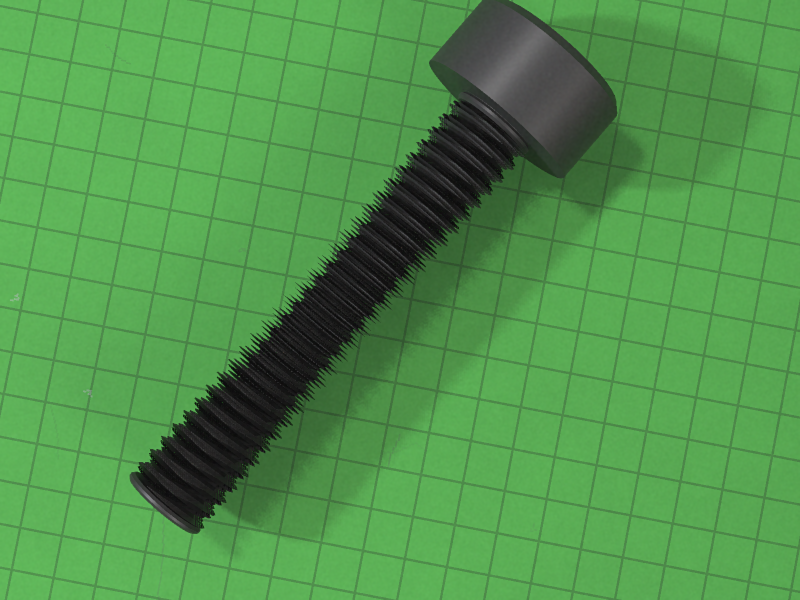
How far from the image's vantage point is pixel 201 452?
357 millimetres

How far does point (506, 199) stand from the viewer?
38.5 cm

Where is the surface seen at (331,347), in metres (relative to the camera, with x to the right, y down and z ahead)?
(-0.014, 0.010, 0.358)

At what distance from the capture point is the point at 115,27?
387 mm

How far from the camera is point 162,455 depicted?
1.184 ft

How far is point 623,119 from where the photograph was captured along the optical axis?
386 mm

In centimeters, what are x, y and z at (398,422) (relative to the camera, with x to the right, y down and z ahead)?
(0.0, 2.7, 38.3)

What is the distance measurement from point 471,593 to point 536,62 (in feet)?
0.390

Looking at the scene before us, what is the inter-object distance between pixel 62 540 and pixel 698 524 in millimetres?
142

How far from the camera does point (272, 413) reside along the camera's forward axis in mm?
360

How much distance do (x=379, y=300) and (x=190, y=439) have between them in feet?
0.161

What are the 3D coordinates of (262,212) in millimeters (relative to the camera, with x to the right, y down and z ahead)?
(-31, -20, 385)

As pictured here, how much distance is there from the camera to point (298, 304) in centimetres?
36.3

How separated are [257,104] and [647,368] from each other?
0.106 metres

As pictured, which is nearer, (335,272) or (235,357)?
(335,272)

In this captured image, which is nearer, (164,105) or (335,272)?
(335,272)

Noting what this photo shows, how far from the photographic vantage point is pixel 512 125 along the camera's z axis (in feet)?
1.172

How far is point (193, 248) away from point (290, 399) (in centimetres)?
4.6

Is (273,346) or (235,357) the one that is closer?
(273,346)

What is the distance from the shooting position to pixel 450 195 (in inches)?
14.14

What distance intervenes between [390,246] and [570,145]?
43 mm
